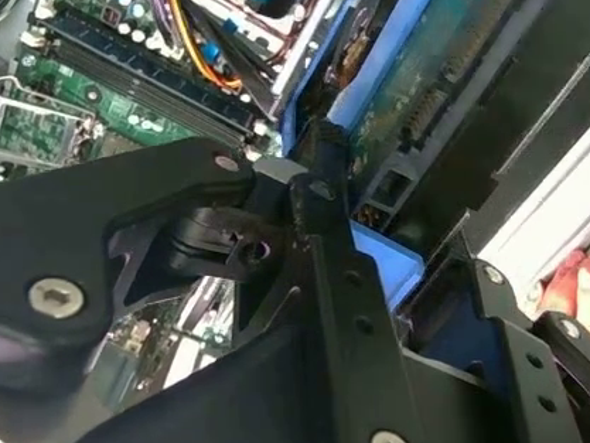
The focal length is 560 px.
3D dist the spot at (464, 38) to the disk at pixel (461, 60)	0.4 cm.
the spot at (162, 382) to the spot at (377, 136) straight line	35.9 cm.
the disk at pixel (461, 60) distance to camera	11.0 cm.
